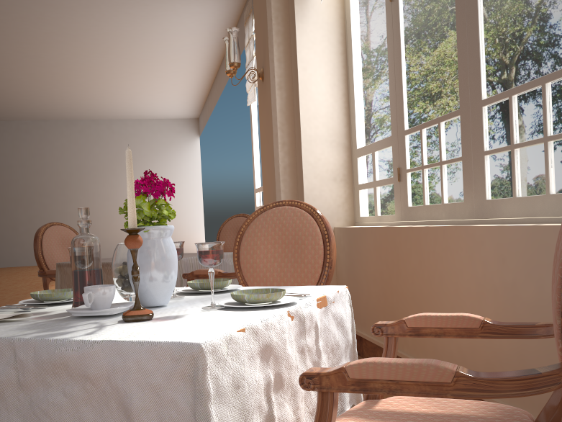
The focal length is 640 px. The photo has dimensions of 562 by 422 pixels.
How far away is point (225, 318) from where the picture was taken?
3.85 ft

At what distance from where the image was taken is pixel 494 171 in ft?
8.47

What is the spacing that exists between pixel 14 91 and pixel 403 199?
42.0 ft

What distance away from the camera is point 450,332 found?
1.41 m

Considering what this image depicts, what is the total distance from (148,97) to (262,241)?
1387cm

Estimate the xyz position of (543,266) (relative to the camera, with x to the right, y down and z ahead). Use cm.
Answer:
(84, 18, 201)

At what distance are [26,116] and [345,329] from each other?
56.9 feet

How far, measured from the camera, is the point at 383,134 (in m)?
3.81

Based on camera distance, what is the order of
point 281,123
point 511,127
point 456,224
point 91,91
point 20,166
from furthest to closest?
point 20,166 > point 91,91 > point 281,123 > point 456,224 > point 511,127

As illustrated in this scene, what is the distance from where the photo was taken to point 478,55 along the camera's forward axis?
2.66m

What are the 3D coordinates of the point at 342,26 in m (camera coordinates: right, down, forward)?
(0.42, -1.26, 4.41)

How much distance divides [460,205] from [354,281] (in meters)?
1.25

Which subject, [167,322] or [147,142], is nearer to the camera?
[167,322]

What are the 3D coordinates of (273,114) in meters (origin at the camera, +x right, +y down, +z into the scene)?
(-0.05, -0.68, 4.51)

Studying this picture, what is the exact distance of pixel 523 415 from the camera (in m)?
1.28

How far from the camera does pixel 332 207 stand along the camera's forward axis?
4.36 meters

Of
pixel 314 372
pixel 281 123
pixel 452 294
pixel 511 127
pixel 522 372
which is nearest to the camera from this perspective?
pixel 522 372

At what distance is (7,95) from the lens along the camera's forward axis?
1457cm

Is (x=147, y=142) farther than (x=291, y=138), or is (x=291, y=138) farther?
(x=147, y=142)

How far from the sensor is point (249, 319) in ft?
3.77

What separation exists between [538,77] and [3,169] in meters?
17.6

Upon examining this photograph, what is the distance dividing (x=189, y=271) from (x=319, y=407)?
2.66 meters

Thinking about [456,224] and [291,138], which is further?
[291,138]
